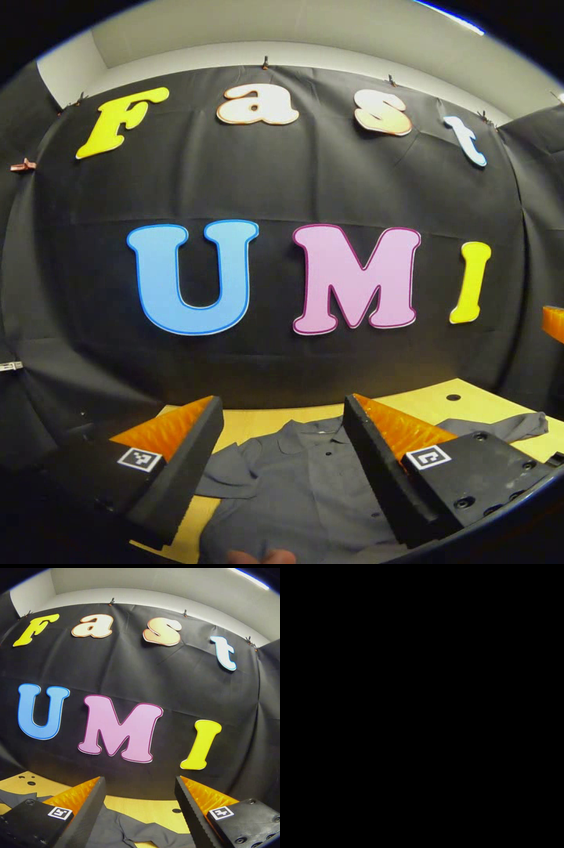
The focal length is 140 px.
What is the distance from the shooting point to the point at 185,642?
2.278 ft

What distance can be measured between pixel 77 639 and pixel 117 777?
891mm

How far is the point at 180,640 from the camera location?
69.3 cm

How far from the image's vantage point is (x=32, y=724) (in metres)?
0.562

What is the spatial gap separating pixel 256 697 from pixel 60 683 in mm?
1179

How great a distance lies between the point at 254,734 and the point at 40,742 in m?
1.257

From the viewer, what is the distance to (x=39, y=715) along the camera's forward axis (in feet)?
1.901

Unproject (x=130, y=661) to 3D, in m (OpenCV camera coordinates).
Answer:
(-0.047, -0.262, 0.661)

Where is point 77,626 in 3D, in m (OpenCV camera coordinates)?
(-0.385, -0.581, 0.665)

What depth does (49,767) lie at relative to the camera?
2.020 ft

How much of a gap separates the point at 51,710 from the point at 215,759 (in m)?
0.925

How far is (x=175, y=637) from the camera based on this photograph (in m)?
0.708

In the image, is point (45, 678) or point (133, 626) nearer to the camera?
point (45, 678)

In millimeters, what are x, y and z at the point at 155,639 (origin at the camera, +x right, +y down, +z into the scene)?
(86, -434, 695)

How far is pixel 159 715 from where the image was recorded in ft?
2.093

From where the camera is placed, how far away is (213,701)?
0.667 metres

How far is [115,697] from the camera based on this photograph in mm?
642

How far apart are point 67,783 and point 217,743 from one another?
2.994 ft

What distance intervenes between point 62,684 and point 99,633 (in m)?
0.402

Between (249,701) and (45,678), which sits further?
(249,701)
